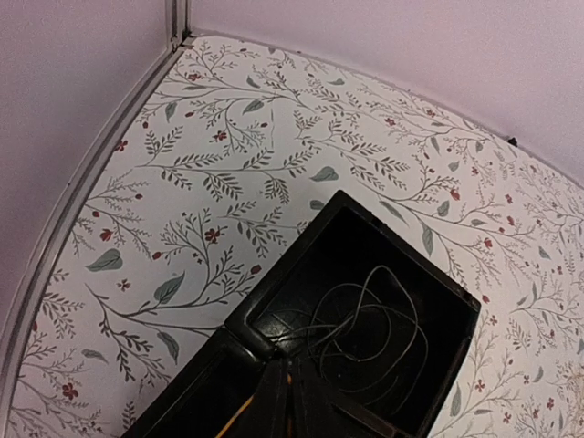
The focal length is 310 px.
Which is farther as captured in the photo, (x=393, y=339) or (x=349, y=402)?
(x=393, y=339)

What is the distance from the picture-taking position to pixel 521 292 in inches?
12.05

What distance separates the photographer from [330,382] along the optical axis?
0.725ft

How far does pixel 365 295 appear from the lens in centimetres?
26.2

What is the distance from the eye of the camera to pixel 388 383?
0.228m

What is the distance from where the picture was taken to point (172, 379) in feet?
0.660

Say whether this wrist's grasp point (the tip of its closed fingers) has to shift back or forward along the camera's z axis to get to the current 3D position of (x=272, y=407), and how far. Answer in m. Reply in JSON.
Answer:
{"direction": "back", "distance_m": 0.028}

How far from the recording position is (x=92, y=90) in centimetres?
29.0

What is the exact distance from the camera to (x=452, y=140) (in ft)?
1.320

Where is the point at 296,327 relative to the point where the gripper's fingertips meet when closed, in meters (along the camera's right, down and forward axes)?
(0.005, 0.038, 0.143)

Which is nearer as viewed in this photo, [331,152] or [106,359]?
[106,359]

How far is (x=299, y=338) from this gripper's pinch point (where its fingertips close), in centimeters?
14.7

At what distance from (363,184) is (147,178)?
0.220 meters

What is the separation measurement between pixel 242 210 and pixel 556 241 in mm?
477

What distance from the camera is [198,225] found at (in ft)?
0.867

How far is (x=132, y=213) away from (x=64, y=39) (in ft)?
0.609

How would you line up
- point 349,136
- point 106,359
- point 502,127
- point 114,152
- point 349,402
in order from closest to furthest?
point 349,402 → point 106,359 → point 114,152 → point 349,136 → point 502,127

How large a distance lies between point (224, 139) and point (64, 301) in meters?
0.222

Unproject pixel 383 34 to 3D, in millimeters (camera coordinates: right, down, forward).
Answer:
(138, -264, 388)

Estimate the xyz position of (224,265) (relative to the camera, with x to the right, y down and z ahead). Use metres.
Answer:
(-0.054, 0.042, 0.253)

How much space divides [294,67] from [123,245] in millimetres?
315

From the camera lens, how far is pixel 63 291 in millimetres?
208

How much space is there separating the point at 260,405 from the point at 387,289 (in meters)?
0.204

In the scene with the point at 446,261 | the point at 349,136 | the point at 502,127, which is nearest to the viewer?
the point at 446,261

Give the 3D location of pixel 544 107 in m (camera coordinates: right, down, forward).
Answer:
(0.450, -0.189, 0.398)

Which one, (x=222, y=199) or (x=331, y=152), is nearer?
(x=222, y=199)

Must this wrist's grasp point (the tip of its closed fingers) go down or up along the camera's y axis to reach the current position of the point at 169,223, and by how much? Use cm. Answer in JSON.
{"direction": "up", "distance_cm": 4.4}
